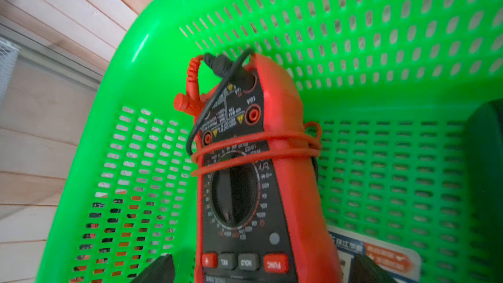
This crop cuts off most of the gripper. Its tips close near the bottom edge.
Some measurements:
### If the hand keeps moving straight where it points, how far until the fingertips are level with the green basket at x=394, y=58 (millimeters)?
approx. 61 millimeters

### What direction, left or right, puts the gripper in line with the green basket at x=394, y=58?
right

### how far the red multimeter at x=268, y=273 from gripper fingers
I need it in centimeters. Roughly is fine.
approx. 2 centimeters

